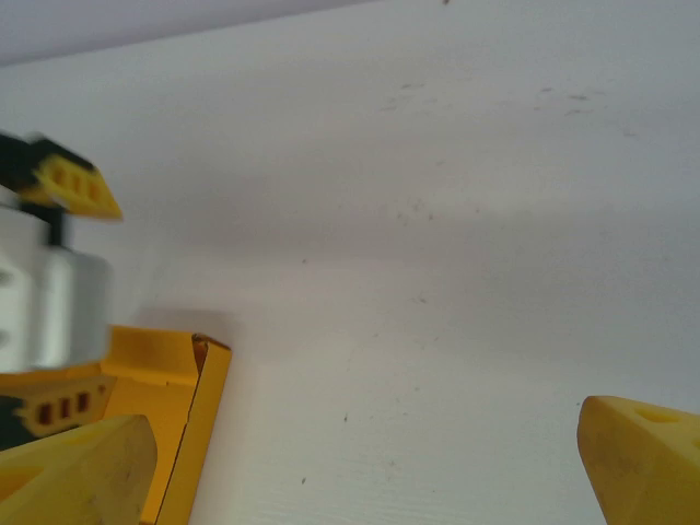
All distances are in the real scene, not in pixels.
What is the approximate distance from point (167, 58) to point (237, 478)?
49.5 centimetres

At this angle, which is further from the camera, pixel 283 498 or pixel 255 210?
pixel 255 210

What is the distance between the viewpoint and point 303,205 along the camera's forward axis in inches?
14.58

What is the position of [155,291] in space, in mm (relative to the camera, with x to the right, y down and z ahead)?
(-172, 26, 373)

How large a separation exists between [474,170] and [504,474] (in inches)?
8.54

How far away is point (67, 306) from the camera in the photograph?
13.1 cm

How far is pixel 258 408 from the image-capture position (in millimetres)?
300

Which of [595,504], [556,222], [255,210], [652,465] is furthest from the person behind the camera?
[255,210]

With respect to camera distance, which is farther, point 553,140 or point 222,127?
point 222,127

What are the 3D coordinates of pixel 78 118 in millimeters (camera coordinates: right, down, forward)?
(-342, -179, 528)

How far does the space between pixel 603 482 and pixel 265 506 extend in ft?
0.785

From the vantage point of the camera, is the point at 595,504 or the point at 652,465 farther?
the point at 595,504

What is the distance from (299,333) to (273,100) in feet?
0.840

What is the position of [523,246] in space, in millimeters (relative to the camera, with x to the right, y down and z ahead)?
(120, -11, 300)

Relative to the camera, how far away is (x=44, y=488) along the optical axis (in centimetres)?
6.7

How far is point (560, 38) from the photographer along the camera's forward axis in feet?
1.224

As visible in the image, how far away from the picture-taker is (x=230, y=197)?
39.8 cm

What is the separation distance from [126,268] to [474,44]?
1.269ft

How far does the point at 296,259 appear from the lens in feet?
1.139

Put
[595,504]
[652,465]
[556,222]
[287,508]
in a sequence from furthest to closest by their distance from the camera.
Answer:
[556,222] → [287,508] → [595,504] → [652,465]

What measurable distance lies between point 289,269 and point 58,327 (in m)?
0.219

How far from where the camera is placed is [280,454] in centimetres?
28.1

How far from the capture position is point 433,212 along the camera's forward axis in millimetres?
331
